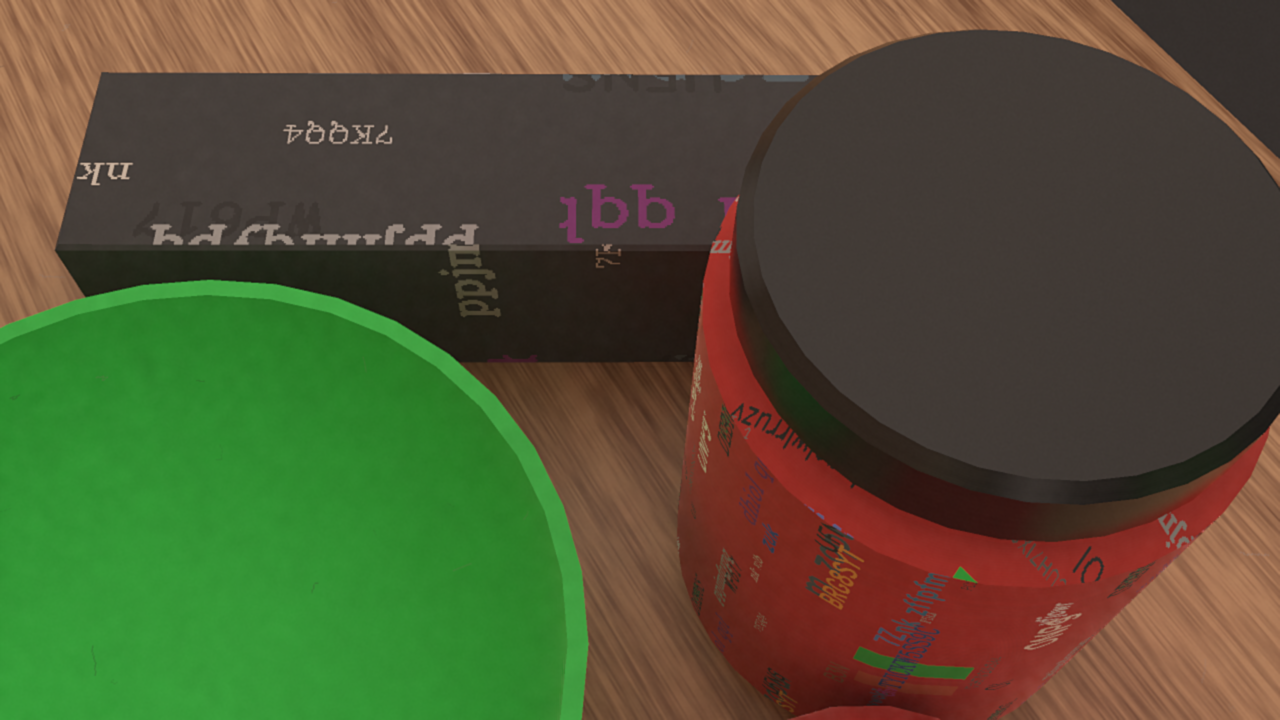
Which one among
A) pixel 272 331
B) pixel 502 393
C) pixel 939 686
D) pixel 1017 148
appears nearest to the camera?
pixel 1017 148

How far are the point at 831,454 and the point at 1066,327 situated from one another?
0.104 feet

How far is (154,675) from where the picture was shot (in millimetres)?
230

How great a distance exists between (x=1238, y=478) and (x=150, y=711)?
18.2cm

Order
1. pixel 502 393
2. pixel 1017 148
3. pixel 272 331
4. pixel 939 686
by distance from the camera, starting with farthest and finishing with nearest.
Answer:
pixel 502 393 > pixel 272 331 > pixel 939 686 > pixel 1017 148

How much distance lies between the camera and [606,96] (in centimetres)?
25.0

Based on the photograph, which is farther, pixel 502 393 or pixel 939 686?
pixel 502 393

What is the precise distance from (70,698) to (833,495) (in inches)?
5.85

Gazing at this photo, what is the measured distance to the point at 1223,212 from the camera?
0.528ft

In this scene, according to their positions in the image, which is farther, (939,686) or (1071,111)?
(939,686)

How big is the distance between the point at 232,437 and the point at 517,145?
3.00 inches

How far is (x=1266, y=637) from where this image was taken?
0.242 m

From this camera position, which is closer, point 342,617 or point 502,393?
point 342,617

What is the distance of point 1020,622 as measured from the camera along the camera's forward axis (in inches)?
6.63

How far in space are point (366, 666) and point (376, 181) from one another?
89 mm

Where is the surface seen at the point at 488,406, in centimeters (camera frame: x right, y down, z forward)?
(-2.4, 0.7, 20.5)

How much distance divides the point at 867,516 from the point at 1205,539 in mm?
126

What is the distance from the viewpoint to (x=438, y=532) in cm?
23.0

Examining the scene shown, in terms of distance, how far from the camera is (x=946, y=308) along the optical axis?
153mm

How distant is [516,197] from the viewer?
23.8 centimetres

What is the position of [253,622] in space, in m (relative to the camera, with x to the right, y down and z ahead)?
(-0.071, 0.048, 0.235)

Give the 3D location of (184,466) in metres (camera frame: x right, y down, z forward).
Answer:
(-0.084, 0.020, 0.236)

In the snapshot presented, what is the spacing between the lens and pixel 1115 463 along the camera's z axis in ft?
0.469
